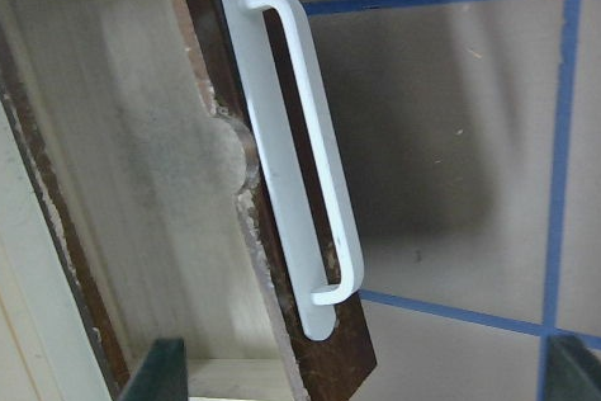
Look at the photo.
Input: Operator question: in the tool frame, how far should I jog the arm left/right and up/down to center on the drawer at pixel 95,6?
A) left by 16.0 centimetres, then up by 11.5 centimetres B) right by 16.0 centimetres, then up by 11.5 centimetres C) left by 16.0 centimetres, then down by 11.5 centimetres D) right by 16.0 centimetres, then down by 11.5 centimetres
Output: A)
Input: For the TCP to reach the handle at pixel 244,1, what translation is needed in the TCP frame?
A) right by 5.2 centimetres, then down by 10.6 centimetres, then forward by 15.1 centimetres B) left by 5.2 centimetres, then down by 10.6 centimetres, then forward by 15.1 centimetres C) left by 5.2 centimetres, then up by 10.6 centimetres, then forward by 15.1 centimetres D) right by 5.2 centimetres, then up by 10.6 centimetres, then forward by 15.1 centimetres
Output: C)
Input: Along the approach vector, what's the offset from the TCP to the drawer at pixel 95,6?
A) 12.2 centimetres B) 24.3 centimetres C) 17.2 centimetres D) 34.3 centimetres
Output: B)
